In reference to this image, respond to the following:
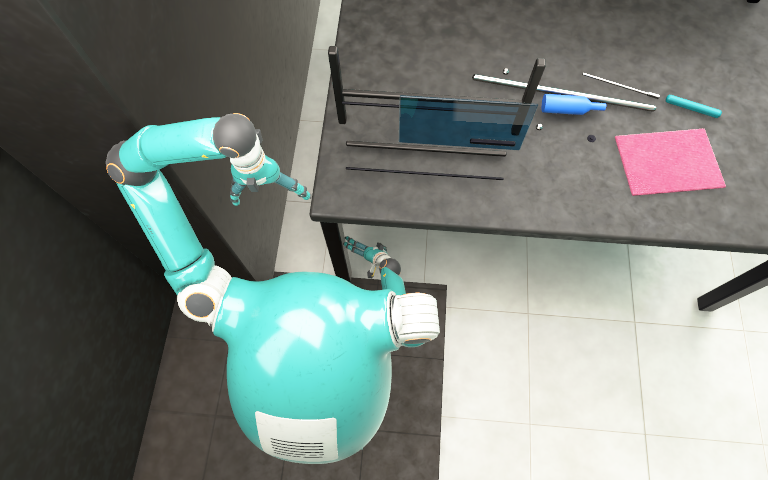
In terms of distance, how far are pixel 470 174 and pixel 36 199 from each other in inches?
48.64

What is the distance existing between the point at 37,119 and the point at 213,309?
1.726 feet

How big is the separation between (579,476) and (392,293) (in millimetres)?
1362

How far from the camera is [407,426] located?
2.135m

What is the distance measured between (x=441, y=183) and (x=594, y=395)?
114.3 centimetres

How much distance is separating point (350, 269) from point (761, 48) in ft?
5.664

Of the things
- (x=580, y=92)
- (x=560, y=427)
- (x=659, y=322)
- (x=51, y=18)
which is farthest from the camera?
(x=659, y=322)

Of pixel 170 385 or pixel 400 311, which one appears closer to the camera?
pixel 400 311

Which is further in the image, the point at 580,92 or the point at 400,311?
the point at 580,92

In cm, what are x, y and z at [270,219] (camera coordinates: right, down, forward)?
(-46.3, -8.4, 220.5)

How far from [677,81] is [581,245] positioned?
0.813 m

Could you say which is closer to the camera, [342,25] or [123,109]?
[123,109]

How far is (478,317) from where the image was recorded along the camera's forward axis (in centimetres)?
230.5

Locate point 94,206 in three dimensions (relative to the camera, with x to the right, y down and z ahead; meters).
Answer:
(-0.803, -0.093, 1.499)

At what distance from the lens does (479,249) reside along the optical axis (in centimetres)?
242.3

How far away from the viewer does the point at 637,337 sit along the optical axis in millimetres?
2265

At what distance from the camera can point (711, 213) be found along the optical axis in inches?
65.63

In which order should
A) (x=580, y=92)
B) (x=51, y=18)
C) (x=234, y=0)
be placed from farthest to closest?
(x=580, y=92)
(x=234, y=0)
(x=51, y=18)

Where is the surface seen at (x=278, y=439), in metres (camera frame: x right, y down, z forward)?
(-0.234, 0.443, 1.199)

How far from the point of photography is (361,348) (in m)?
1.152

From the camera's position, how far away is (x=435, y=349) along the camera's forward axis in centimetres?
224.9

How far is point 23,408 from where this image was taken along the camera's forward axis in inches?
56.48

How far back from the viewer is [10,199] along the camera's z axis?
1332mm
